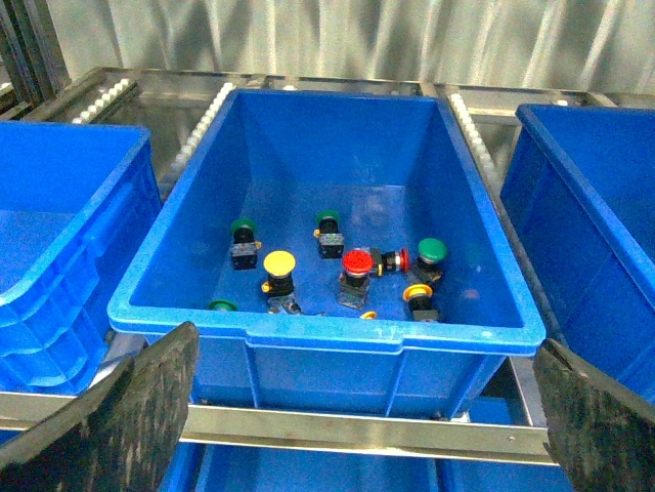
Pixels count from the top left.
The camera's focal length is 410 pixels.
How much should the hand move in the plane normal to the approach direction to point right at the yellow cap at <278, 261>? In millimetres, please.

70 mm to the left, 203 mm down

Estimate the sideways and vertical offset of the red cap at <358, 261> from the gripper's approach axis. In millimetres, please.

32 mm to the right, 202 mm down

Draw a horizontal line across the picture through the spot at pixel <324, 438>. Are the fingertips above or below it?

Above

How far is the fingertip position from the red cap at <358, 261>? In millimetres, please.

About 420 mm

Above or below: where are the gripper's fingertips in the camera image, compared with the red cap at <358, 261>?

Below

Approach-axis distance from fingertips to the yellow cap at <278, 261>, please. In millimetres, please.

About 369 mm

